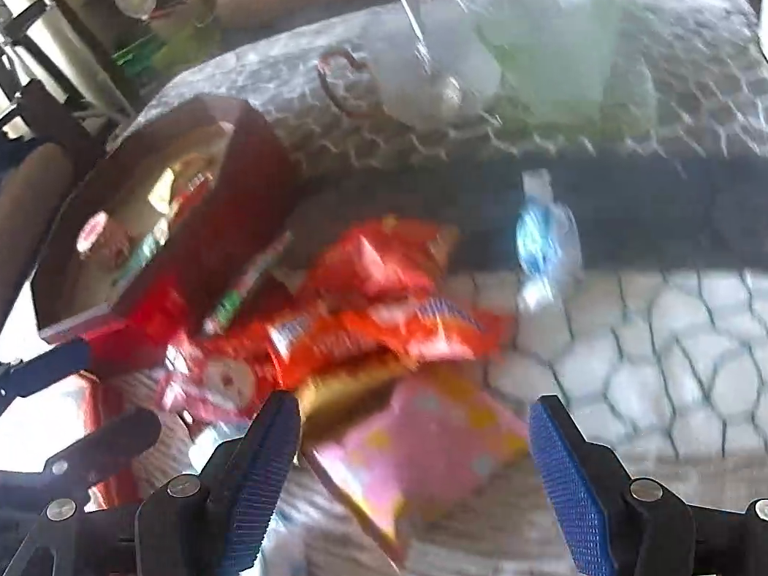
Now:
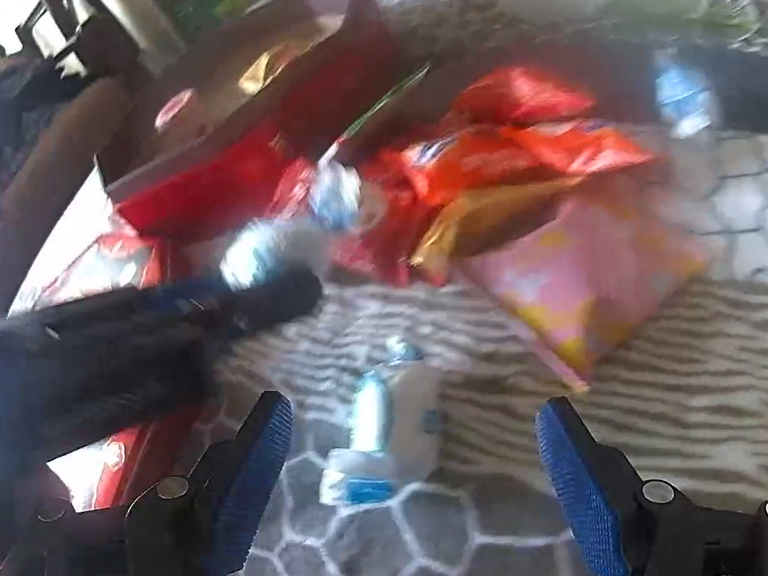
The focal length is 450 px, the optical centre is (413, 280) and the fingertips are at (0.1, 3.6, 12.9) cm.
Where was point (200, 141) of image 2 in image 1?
[110, 301]
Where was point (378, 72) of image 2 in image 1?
[265, 203]
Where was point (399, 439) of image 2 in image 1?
out of view
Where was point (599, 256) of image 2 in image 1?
[422, 450]
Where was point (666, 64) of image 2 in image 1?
[532, 194]
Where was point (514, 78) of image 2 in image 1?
[364, 246]
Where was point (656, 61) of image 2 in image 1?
[524, 189]
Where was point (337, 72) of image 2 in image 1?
[225, 211]
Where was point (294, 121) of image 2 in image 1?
[187, 275]
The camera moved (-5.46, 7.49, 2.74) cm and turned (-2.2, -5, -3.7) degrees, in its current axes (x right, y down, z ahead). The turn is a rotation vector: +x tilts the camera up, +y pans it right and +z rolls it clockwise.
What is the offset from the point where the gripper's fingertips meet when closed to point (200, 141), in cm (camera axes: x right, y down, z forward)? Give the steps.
In image 1: (110, 301)
Lens distortion: too large to triangulate
Depth ≈ 22.3 cm
Right of the camera ≈ -11.9 cm
Down from the camera ≈ -7.8 cm
Offset = (right, down, depth) − fingertips = (-11.9, -7.8, 22.3) − (0.1, 3.6, 12.9) = (-12.0, -11.4, 9.4) cm
Between the fingers? no
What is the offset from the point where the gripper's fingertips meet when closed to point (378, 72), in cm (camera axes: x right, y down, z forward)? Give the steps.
In image 1: (265, 203)
Lens distortion: too large to triangulate
Depth ≈ 28.6 cm
Right of the camera ≈ -2.4 cm
Down from the camera ≈ -14.3 cm
Offset = (right, down, depth) − fingertips = (-2.4, -14.3, 28.6) − (0.1, 3.6, 12.9) = (-2.5, -17.9, 15.7) cm
Between the fingers? no
